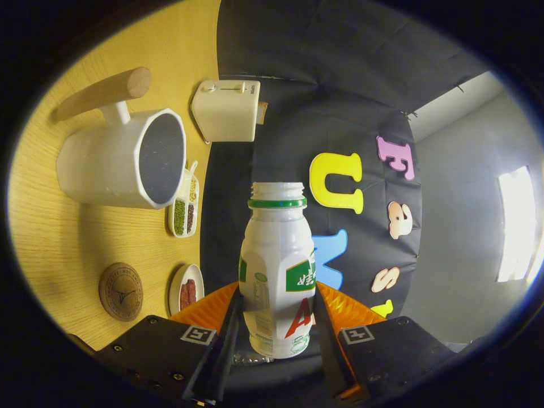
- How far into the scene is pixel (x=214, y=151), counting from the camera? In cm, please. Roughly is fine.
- 71 cm.
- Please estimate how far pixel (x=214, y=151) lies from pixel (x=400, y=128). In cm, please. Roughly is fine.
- 107 cm.
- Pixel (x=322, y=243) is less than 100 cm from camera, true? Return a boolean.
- True
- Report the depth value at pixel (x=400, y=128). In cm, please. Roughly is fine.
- 85 cm.
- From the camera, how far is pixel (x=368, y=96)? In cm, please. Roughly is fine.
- 78 cm.
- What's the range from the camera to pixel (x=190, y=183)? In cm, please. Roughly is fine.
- 40 cm.
